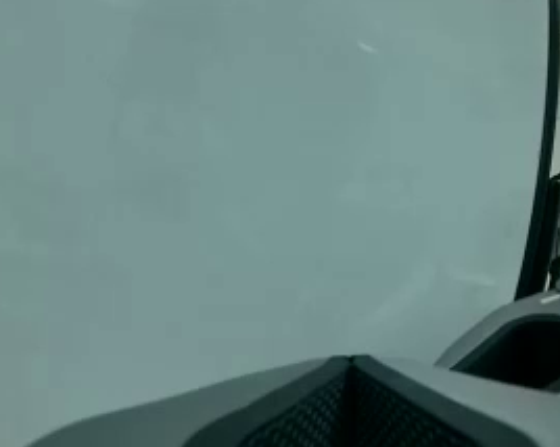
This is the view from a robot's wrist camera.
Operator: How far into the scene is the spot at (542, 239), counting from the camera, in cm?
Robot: 24.2
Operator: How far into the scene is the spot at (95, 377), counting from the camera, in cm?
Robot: 13.3
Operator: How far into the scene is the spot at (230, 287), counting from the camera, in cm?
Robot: 15.0
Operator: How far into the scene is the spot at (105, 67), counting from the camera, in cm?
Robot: 11.0
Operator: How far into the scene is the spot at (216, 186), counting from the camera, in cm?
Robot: 13.8
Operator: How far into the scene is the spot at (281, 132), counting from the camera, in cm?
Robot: 14.3
